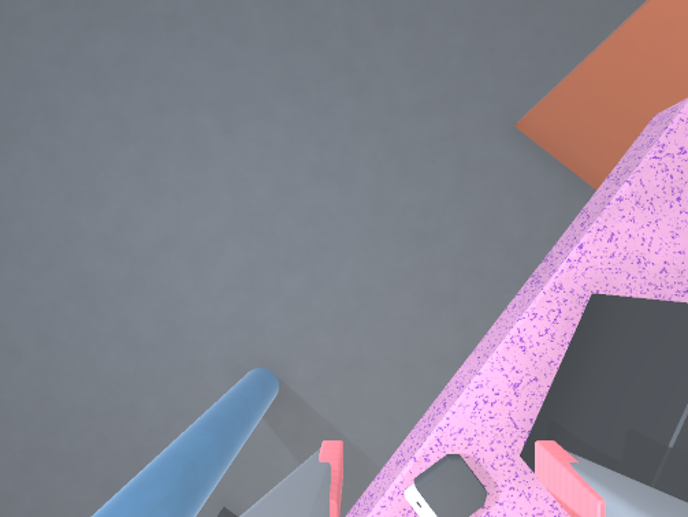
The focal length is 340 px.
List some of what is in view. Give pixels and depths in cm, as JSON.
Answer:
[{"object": "plug", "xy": [446, 494], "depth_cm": 18.8}, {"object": "box", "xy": [684, 406], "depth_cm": 11.9}]

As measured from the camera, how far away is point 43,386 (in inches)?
33.58

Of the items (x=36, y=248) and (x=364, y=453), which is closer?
(x=364, y=453)

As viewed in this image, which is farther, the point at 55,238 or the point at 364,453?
the point at 55,238

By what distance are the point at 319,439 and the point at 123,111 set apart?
3.025ft

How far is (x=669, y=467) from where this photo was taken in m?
0.117

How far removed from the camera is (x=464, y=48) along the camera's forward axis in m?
0.830

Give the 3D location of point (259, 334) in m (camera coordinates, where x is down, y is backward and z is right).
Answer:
(0.189, -0.830, -0.203)

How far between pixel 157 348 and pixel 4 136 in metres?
0.623

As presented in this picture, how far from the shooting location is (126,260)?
2.800ft

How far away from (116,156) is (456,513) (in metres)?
0.989

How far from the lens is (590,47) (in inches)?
32.04

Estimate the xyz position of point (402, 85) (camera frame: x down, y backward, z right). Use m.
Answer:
(-0.411, -0.834, 0.145)

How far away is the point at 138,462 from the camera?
0.834 m

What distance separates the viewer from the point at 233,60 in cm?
85.7

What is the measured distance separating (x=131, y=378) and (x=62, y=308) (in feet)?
0.780

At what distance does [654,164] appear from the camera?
0.651 ft
